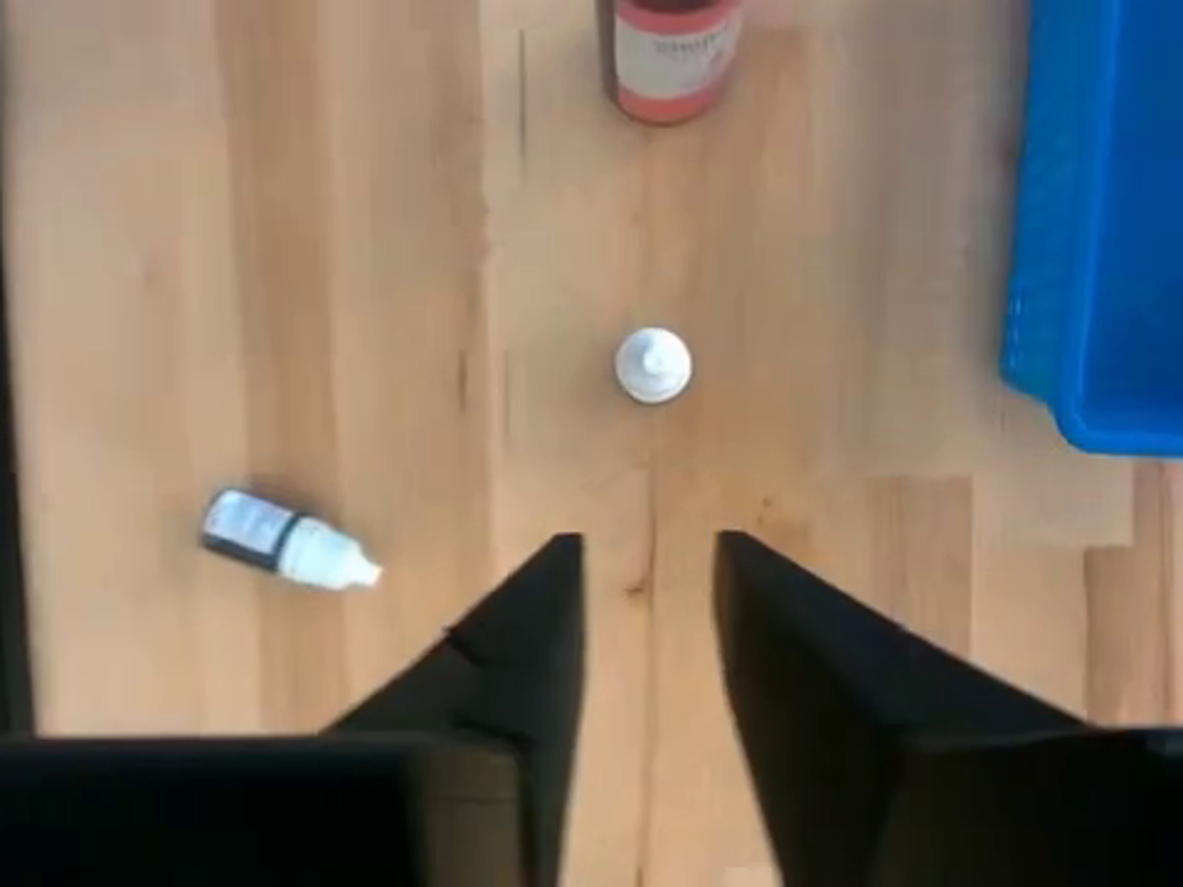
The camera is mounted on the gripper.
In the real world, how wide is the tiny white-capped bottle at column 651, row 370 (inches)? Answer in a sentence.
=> Width-wise, the tiny white-capped bottle at column 651, row 370 comes in at 0.8 in.
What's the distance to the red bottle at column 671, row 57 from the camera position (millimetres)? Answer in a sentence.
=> In this image, the depth of the red bottle at column 671, row 57 is roughly 175 mm.
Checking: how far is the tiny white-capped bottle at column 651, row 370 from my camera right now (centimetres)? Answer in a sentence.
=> The distance between the lens and the tiny white-capped bottle at column 651, row 370 is 22.3 cm.
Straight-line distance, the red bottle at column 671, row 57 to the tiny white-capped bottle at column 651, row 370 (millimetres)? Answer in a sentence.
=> The actual distance between the red bottle at column 671, row 57 and the tiny white-capped bottle at column 651, row 370 is close to 80 mm.
